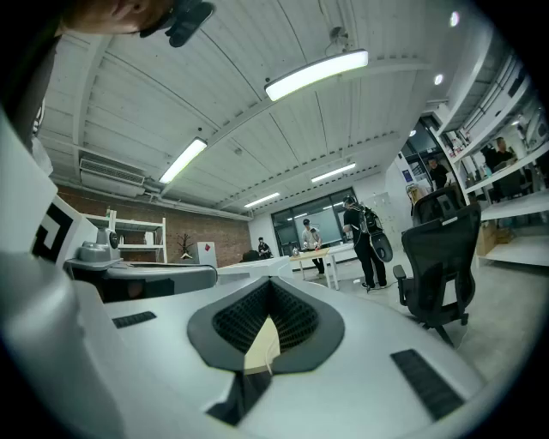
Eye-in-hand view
The spot at pixel (x=327, y=213) is how far from the camera? Tell me briefly.
Answer: Looking through the camera, the spot at pixel (x=327, y=213) is about 15.9 feet away.
The spot at pixel (x=255, y=164) is how far from the camera? Tell me briefly.
Answer: Looking through the camera, the spot at pixel (x=255, y=164) is about 9.3 feet away.
The spot at pixel (x=184, y=257) is how far from the camera? Tell me briefly.
Answer: Looking through the camera, the spot at pixel (x=184, y=257) is about 8.6 feet away.
